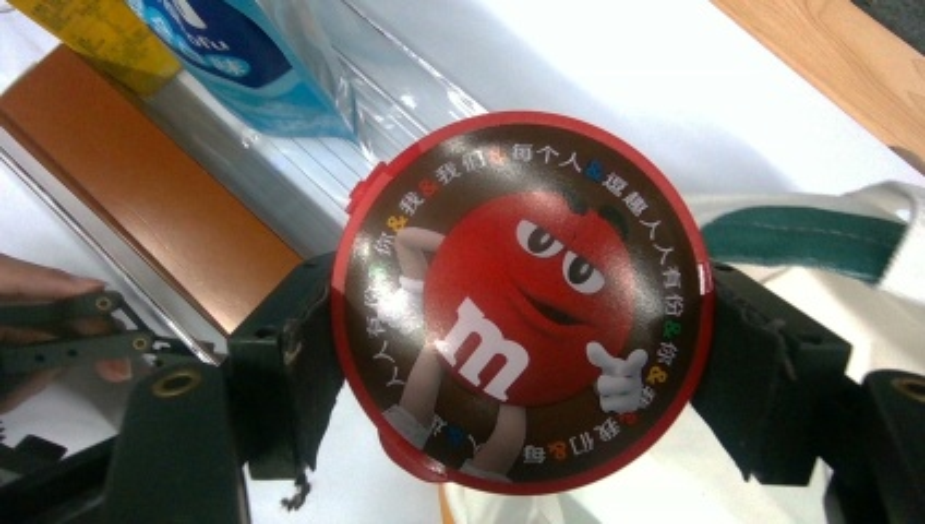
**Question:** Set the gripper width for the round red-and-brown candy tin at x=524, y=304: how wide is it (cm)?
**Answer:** 6.7 cm

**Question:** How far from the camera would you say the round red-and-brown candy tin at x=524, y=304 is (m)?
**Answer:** 0.084 m

